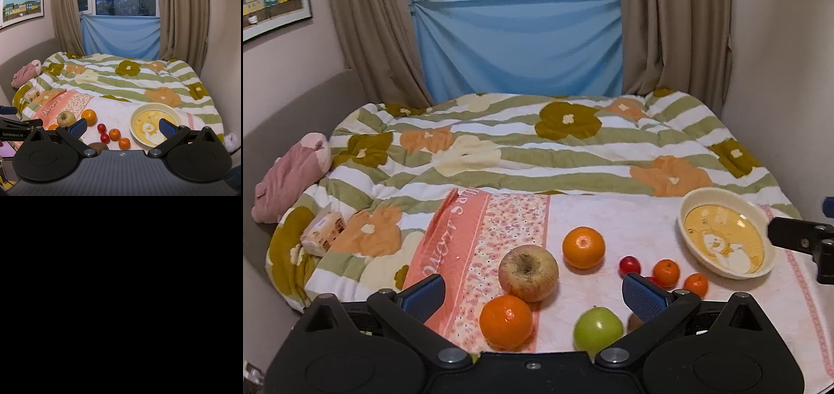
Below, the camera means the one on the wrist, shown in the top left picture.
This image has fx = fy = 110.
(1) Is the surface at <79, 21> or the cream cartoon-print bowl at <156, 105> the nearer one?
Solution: cream cartoon-print bowl at <156, 105>
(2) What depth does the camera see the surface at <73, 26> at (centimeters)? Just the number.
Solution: 128.7
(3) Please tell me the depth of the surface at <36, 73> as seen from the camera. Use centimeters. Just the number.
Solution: 89.8
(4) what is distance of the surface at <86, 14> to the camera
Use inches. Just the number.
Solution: 51.9
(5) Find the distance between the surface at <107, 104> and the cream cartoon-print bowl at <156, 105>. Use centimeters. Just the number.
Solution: 21.2
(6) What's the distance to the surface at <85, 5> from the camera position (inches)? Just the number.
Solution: 48.9
